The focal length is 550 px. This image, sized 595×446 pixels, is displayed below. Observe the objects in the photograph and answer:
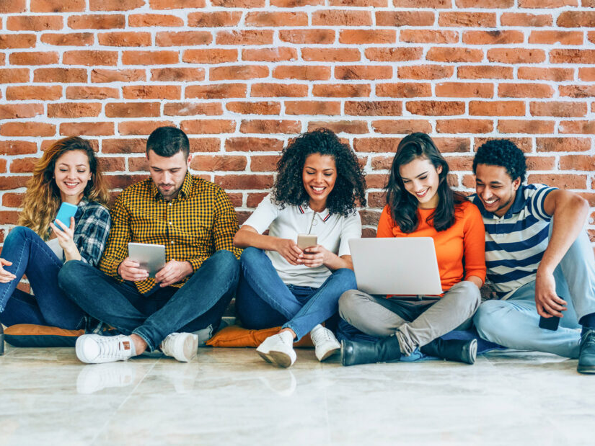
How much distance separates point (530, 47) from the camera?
2.74 meters

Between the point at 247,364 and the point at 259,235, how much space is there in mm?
567

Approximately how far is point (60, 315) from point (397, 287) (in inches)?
55.7

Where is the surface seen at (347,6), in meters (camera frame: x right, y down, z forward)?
(0.24, -1.06, 2.72)

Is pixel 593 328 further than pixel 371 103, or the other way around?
pixel 371 103

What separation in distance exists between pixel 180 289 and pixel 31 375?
0.61 meters

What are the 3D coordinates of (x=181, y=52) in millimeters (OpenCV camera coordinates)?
(-576, -847, 2725)

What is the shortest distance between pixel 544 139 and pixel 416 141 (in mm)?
834

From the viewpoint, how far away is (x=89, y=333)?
2368 millimetres

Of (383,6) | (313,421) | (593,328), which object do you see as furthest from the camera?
(383,6)

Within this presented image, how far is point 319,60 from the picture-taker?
273 cm

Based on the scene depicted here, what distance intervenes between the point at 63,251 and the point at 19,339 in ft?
1.34

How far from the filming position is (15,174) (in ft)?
9.05

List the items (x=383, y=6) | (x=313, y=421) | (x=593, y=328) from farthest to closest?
(x=383, y=6) → (x=593, y=328) → (x=313, y=421)

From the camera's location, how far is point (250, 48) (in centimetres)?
273

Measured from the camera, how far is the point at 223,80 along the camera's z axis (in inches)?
108

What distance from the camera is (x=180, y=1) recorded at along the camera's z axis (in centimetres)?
271

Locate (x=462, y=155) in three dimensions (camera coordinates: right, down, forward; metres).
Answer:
(0.82, -0.33, 2.76)

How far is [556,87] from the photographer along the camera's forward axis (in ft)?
9.02

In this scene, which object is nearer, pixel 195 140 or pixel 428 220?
pixel 428 220

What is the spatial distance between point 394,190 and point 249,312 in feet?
2.68

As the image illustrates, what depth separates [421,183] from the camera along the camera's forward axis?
229cm

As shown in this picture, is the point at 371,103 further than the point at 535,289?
Yes
